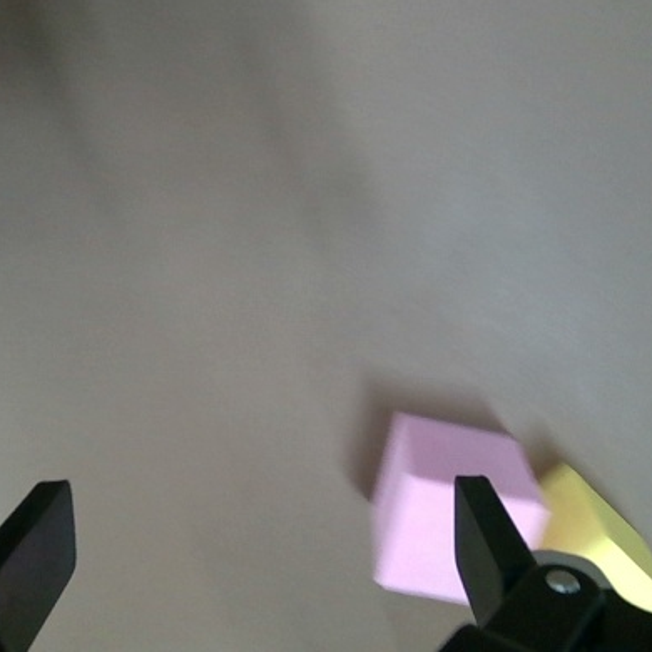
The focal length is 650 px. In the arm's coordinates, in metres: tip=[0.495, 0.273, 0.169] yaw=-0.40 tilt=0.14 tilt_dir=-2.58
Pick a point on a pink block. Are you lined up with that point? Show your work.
Pink block: pixel (430, 452)
Spot straight below the gripper: (309, 293)
Error right in the picture ≈ 0.060 m
Error up in the picture ≈ -0.069 m
Picture right, in the arm's axes = (cos(yaw), sin(yaw)) = (cos(-0.40), sin(-0.40)) = (0.921, -0.389)
Picture up, in the arm's axes = (-sin(yaw), cos(yaw)) = (0.389, 0.921)
Move = error right × picture right + error up × picture up = 0.060 × (0.921, -0.389) + (-0.069) × (0.389, 0.921) = (0.028, -0.087) m
New position = tip + move = (0.495, 0.273) + (0.028, -0.087) = (0.523, 0.186) m
Distance to move = √(0.028² + (-0.087)²) = 0.091 m
Lined up (within 0.02 m)? 0.091 ≥ 0.02, so no
